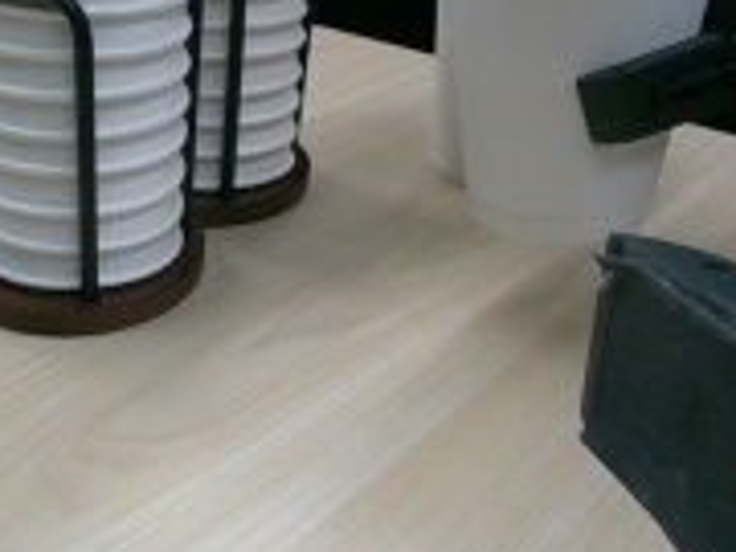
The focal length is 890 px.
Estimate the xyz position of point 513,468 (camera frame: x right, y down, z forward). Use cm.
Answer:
(4.1, 5.6, 28.2)

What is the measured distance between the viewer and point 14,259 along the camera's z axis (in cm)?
29.5

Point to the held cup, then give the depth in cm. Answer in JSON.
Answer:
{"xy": [574, 34], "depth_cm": 28.2}

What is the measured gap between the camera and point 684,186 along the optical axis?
1.515 ft

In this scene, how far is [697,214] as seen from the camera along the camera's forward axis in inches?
17.24

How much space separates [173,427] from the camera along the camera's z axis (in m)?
0.272

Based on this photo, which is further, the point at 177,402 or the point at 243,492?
the point at 177,402

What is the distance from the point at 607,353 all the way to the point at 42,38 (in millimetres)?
212

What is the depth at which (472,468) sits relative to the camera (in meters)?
0.280

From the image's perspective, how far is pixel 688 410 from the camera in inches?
3.66

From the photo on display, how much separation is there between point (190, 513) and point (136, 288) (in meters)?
0.095

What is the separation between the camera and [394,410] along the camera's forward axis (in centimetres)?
29.5

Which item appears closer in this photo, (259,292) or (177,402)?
(177,402)

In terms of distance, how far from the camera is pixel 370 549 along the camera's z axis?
0.809 feet

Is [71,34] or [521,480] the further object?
[521,480]

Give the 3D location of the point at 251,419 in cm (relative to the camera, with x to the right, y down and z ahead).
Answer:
(-3.7, 4.5, 28.2)

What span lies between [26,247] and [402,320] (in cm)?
13.9

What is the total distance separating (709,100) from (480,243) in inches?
5.02
